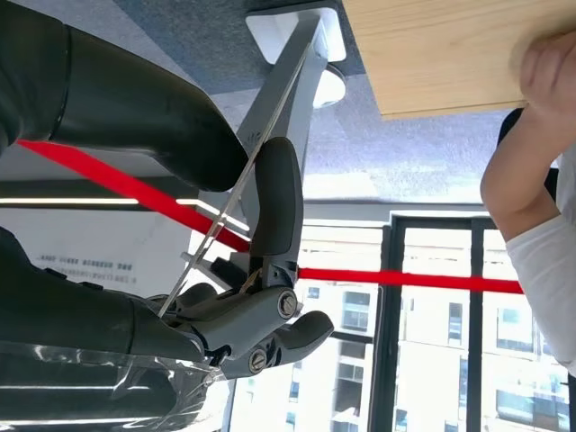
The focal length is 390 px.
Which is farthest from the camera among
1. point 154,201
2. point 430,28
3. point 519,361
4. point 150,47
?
point 519,361

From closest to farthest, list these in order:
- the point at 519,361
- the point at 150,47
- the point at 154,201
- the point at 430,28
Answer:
the point at 430,28 < the point at 154,201 < the point at 150,47 < the point at 519,361

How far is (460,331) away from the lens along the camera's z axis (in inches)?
127.80

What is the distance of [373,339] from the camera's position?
134.13 inches

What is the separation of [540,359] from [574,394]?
0.279 metres

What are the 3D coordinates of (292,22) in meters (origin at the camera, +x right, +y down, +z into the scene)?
(0.015, -0.715, 1.437)

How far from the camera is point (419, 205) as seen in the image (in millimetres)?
3628

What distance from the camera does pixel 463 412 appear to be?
3.094 metres

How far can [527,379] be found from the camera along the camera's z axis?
303.0cm

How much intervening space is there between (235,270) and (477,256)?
9.551 feet

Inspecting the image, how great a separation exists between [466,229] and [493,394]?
134.4cm

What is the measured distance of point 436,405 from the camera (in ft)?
10.372

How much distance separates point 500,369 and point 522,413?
0.316m

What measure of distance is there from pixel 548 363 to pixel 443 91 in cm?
331.6

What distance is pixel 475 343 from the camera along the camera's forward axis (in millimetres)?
3196

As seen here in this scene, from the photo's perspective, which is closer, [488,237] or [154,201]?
[154,201]

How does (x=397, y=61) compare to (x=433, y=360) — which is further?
(x=433, y=360)

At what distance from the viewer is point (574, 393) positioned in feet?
9.556

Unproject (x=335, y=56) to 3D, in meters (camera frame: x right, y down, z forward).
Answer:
(0.188, -0.649, 1.601)

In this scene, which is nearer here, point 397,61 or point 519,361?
point 397,61

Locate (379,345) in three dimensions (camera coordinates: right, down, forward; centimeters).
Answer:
(76.7, 109.9, 334.7)

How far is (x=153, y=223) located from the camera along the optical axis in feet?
11.225

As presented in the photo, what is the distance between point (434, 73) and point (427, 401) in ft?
10.951
